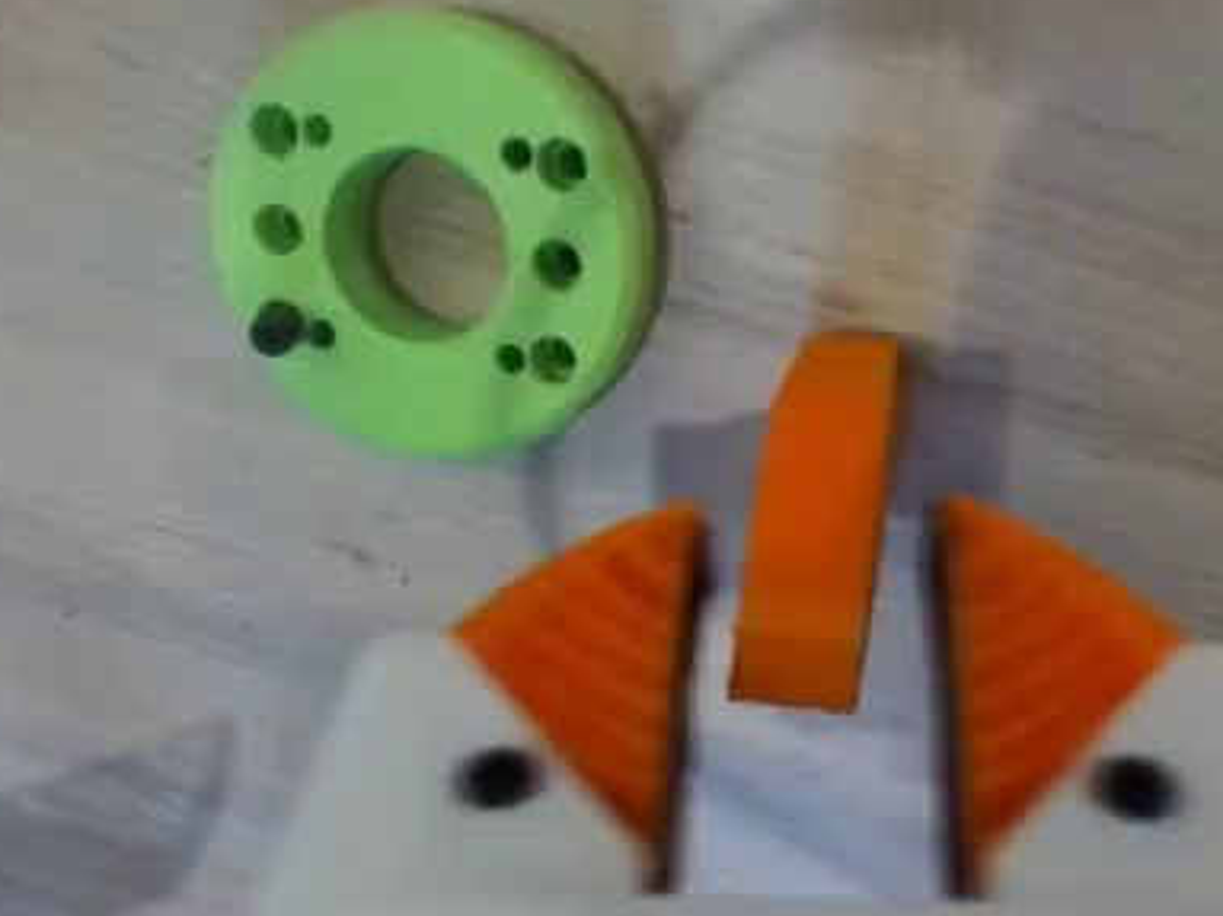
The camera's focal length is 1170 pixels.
By my estimate, the green disc is 22.3 cm from the camera.
